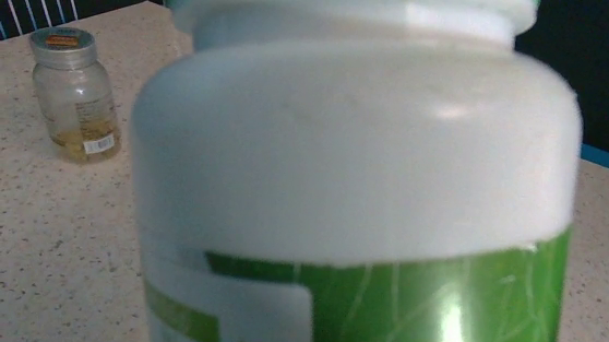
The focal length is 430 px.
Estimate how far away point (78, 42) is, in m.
0.299
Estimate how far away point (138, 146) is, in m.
0.049
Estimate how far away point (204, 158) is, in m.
0.044
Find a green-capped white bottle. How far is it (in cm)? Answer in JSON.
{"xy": [349, 164], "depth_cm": 4.1}
